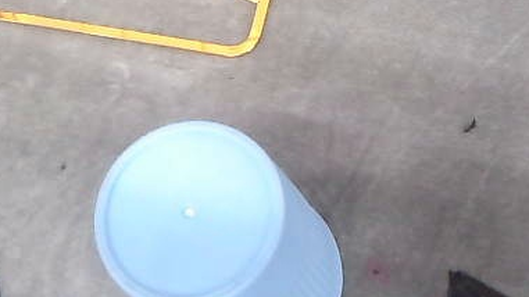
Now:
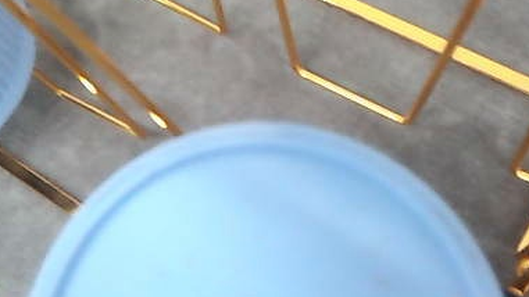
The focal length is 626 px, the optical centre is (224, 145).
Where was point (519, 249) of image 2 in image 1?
out of view
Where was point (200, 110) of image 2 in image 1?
out of view
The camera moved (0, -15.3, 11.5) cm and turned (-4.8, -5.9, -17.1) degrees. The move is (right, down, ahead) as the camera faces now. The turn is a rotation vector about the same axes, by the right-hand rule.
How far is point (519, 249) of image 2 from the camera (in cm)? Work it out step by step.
In image 1: out of view, so can't triangulate
Depth ≈ 20.2 cm
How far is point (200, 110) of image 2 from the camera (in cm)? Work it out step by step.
In image 1: out of view, so can't triangulate
Depth ≈ 24.3 cm
